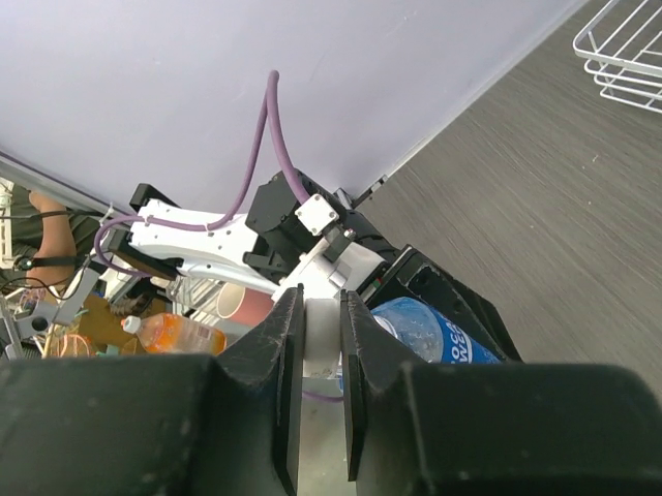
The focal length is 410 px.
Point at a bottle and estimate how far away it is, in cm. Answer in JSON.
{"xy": [163, 333], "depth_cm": 77.3}
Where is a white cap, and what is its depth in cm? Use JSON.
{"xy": [131, 324], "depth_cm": 75.7}
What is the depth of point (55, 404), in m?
0.03
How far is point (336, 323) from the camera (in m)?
0.13
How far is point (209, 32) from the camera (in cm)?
58.3
